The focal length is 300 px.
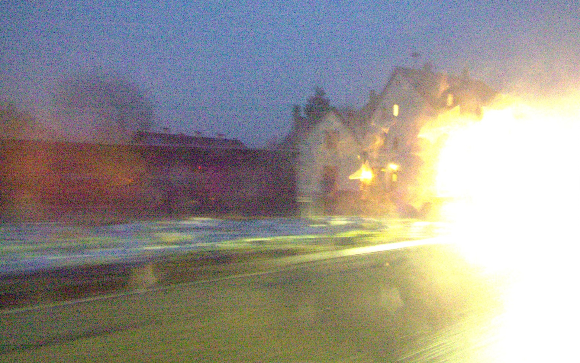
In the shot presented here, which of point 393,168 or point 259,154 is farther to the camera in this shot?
point 393,168

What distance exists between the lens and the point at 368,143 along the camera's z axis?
40.7m

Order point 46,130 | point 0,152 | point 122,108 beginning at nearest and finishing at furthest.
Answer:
point 0,152 → point 122,108 → point 46,130

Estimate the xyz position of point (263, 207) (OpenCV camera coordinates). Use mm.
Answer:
(-2472, 1977, 25612)

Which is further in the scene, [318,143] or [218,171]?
[318,143]

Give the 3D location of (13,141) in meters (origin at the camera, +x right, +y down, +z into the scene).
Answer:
(-18.43, -2.69, 19.69)

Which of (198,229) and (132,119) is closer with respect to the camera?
(198,229)

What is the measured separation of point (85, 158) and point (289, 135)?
61.4 ft

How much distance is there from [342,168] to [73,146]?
849 inches

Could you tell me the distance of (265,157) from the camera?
1002 inches

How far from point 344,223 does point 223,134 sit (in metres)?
34.5

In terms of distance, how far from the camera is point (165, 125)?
37380 mm

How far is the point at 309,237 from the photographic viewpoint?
7.67 metres

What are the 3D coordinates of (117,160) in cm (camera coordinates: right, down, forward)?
(-1315, -166, 2237)

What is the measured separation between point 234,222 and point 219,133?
32956 millimetres

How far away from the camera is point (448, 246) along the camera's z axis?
7557 mm

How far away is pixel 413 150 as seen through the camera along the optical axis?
107 ft

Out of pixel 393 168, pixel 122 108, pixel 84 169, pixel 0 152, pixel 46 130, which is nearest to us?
pixel 0 152

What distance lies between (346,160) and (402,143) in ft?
34.7

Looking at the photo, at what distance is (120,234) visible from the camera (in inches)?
344

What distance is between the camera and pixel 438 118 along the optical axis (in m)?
30.1

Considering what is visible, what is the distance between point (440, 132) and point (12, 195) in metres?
36.4

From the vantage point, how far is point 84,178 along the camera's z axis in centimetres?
2401
